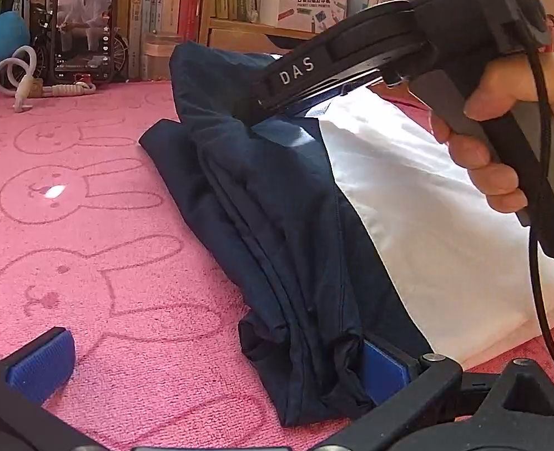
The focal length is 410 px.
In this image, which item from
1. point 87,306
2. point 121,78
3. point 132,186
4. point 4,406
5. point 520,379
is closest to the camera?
point 4,406

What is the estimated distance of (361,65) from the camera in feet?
0.55

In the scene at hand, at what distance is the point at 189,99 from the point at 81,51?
280 mm

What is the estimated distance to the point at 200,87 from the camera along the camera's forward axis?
256 millimetres

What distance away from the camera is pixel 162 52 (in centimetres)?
49.4

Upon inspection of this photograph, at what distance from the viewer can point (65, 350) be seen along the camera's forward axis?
12.1cm

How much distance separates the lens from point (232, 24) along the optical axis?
1.714 feet

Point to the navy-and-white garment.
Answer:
(297, 231)

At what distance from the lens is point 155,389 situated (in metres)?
0.14

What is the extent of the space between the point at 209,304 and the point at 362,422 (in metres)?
0.12

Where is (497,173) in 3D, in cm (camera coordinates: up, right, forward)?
(2.6, 10.9, 18.3)

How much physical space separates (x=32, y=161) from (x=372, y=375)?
10.62 inches

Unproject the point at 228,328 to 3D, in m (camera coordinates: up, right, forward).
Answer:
(-0.044, -0.020, 0.171)

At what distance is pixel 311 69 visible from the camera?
0.18m

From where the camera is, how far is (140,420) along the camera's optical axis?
4.91 inches

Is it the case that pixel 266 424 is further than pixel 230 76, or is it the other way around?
pixel 230 76

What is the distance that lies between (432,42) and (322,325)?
121mm

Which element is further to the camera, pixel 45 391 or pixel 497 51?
pixel 497 51
